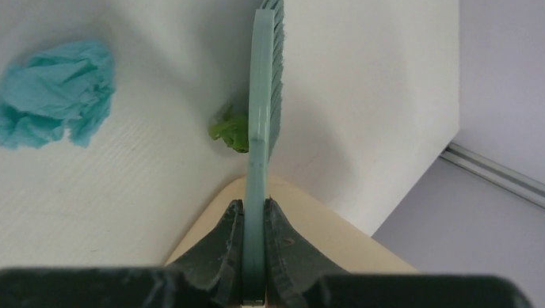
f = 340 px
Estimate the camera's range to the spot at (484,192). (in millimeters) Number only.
596
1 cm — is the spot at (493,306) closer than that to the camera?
No.
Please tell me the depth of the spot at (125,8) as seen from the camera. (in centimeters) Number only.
17.7
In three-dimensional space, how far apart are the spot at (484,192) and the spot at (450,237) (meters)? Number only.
0.100
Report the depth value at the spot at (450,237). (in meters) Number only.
0.580
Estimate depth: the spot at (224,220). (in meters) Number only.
0.111
